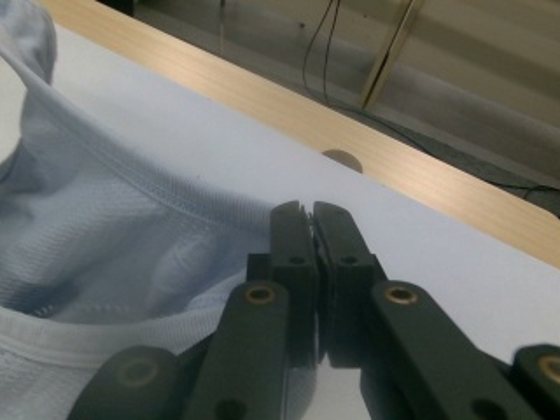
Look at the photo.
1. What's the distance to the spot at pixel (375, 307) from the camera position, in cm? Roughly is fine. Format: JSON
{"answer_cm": 7}
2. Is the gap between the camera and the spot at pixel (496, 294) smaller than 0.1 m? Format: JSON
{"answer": false}
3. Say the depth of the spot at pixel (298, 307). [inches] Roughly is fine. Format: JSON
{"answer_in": 3}
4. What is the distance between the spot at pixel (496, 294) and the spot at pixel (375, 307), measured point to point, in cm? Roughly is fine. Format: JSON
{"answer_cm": 30}
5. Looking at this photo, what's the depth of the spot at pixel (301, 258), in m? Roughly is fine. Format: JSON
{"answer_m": 0.08}
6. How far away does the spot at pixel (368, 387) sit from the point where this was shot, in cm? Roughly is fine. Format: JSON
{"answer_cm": 8}
